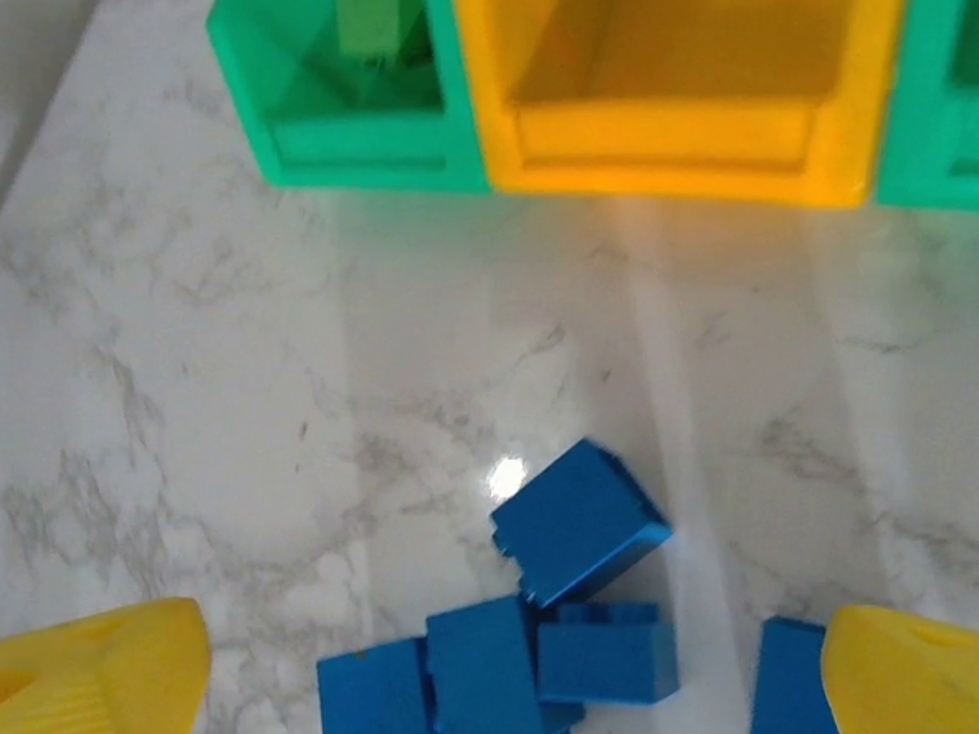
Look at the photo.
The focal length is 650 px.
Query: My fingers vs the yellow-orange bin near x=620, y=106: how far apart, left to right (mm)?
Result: right: 30mm
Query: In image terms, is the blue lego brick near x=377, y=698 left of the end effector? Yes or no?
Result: yes
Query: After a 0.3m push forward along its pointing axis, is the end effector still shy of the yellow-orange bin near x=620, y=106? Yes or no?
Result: no
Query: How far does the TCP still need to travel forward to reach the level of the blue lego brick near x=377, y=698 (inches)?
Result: approximately 2.6in
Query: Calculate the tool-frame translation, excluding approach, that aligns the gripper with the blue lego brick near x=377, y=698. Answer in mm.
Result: left: 42mm / down: 94mm
